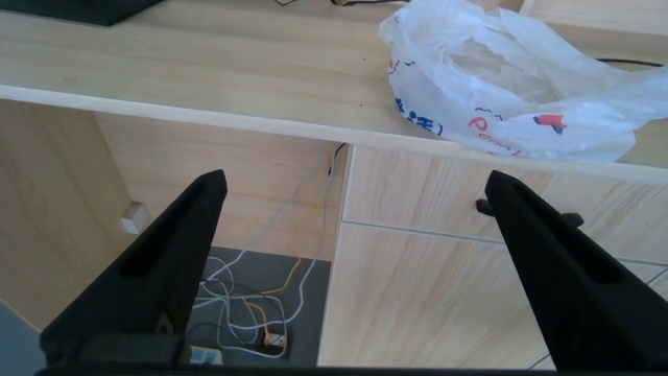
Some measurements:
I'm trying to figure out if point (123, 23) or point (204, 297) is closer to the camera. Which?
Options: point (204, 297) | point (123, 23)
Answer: point (123, 23)
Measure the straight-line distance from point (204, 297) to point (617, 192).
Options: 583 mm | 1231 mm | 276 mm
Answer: 1231 mm
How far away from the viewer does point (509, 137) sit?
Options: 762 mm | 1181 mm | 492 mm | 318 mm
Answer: 318 mm
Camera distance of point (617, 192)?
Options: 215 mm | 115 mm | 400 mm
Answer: 400 mm
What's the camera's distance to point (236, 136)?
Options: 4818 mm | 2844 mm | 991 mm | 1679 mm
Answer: 991 mm
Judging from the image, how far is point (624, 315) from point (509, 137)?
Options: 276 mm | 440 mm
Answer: 276 mm
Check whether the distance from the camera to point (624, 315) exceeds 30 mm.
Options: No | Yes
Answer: Yes
